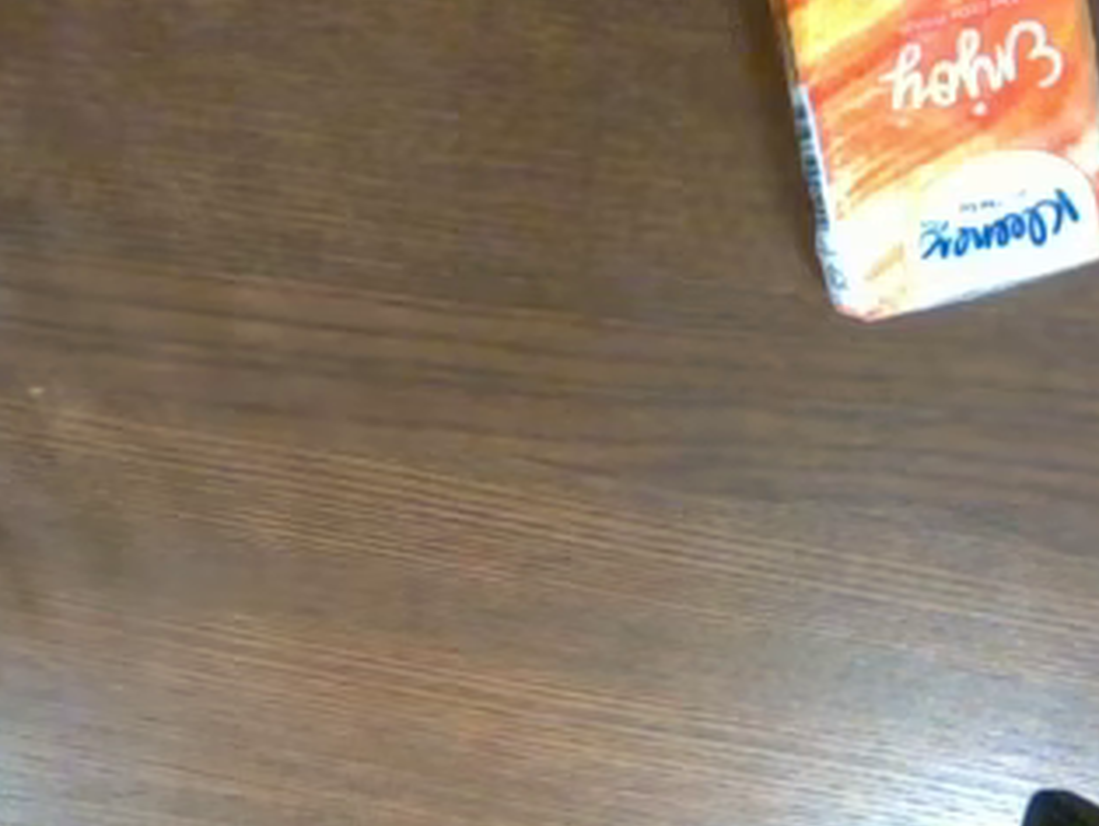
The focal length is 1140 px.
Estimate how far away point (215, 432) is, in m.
0.27
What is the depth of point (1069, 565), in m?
0.26
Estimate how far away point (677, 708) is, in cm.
28.0
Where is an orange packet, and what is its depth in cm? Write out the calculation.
Location: (929, 1)
Edge pixels: (795, 120), (1094, 64)
Size in pixels = √((1094 - 795)² + (120 - 64)²) = 304 px
True size ≈ 5.5 cm
Distance from the camera = focal length · true size / size in pixels = 1140 · 5.5 / 304 = 20.6 cm
